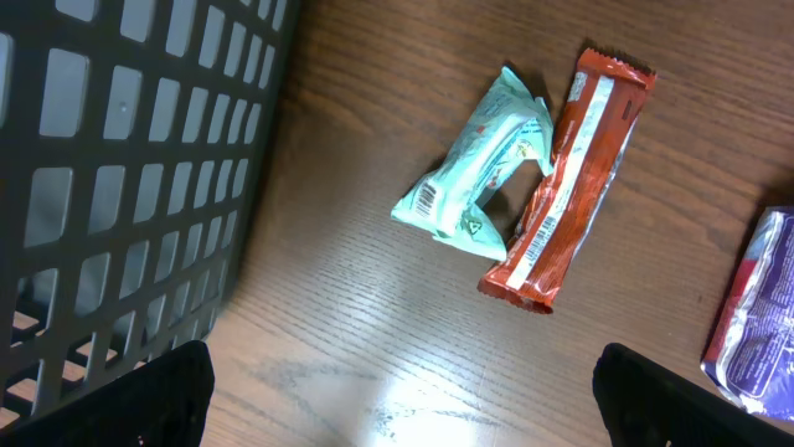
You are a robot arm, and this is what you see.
To line the gripper up with the barcode located at column 426, row 199, it needs to move 1.7 centimetres to the right.
Relative to the gripper, the green packet is on the right.
Seen from the hand camera, aiming at the green packet calls for a shift up.
The remaining forward travel before the fingers are even with the green packet is 16.7 centimetres.
